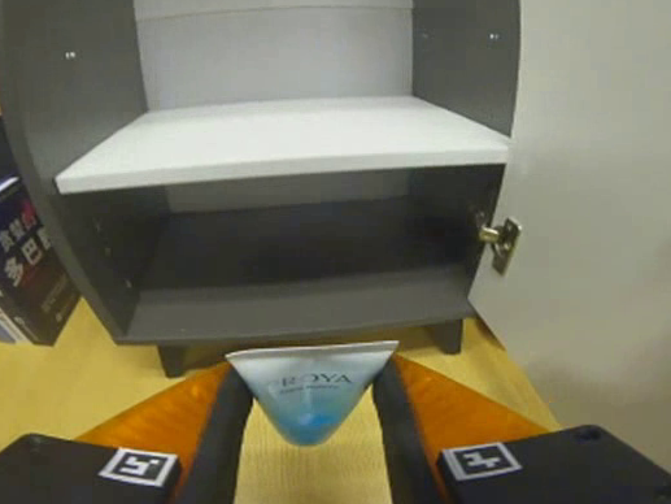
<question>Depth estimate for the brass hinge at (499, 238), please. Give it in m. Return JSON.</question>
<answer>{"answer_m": 0.374}</answer>
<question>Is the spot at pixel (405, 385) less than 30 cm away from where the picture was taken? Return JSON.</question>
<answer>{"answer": true}</answer>
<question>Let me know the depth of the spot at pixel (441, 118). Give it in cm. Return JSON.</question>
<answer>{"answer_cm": 42.9}</answer>
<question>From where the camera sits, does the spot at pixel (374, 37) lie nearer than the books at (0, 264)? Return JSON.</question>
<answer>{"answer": false}</answer>
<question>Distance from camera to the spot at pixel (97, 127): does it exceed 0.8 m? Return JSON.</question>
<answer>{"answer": false}</answer>
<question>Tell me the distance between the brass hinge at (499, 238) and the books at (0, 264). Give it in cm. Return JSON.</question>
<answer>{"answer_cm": 55.4}</answer>
